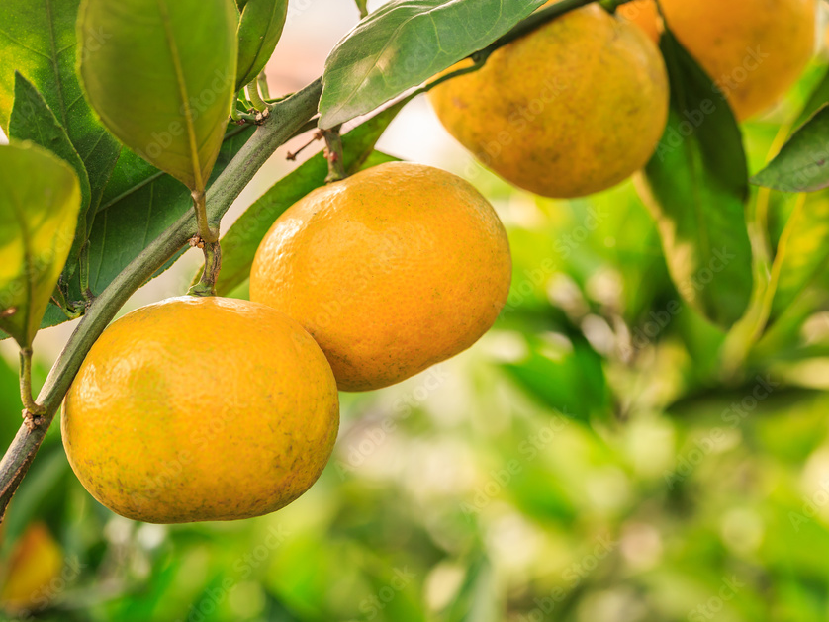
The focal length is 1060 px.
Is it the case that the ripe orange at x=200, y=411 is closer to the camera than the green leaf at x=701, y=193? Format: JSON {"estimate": true}
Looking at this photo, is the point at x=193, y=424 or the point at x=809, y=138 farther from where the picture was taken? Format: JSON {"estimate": "point at x=809, y=138"}
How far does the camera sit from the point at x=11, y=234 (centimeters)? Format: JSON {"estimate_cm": 20.0}
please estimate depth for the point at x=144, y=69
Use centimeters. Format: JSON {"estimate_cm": 19.7}
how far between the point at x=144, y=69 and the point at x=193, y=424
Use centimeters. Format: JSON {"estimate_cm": 6.9}
